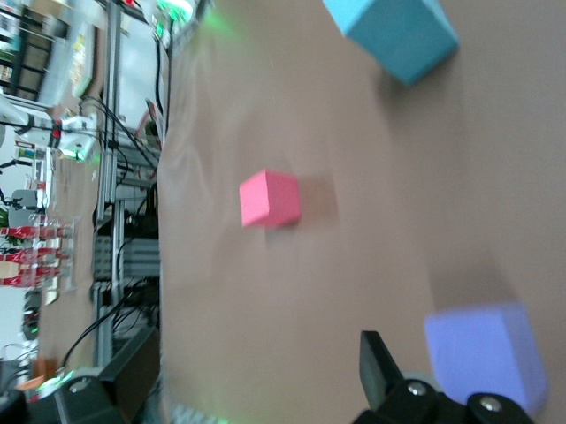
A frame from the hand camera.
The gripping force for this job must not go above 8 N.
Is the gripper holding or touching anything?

The black gripper parts are right by the purple-blue block, but it isn't clear whether they are touching or holding it.

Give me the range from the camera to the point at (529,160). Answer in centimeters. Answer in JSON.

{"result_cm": 28.5}

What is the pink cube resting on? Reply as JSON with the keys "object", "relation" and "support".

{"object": "pink cube", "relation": "on", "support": "brown surface"}

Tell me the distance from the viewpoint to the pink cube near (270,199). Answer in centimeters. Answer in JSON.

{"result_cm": 44.5}

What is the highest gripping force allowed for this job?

The highest gripping force allowed is 8 N.

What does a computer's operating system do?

It manages the computer's hardware and lets other programs run on it.

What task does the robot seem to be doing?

It seems to be picking up or moving coloured blocks on a tabletop.

